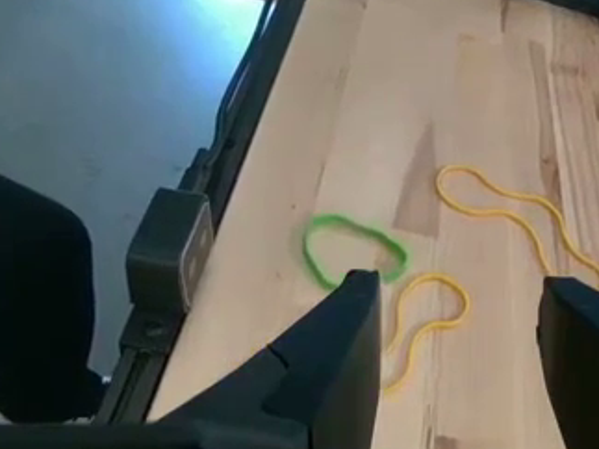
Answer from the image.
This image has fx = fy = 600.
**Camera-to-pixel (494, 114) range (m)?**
0.472 m

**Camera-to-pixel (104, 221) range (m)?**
1.345 m

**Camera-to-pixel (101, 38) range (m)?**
1.701 m

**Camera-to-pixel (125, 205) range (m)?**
1.374 m

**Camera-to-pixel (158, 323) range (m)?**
0.323 m

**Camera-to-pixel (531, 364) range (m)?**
0.337 m

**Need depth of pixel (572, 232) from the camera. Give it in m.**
0.403 m

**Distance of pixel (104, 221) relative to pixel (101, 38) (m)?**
0.622 m

